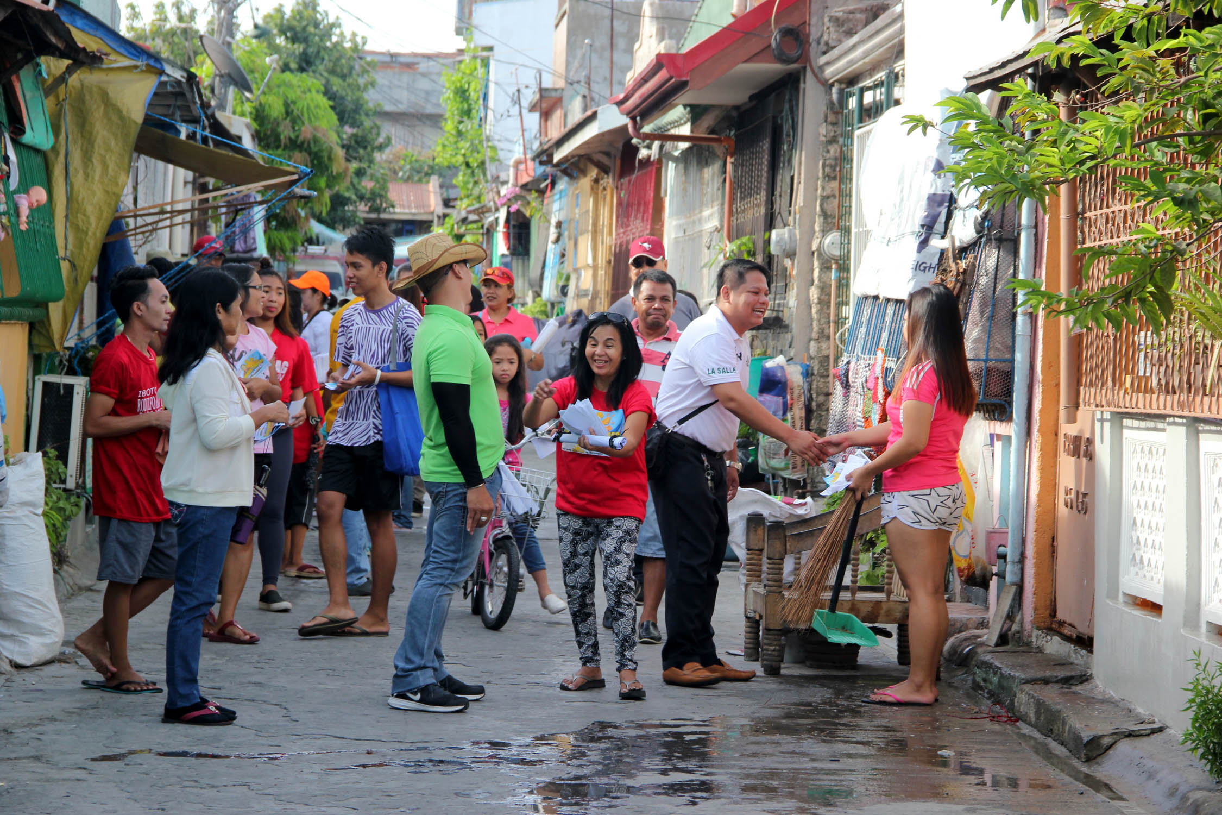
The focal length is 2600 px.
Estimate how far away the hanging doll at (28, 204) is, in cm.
1490.9
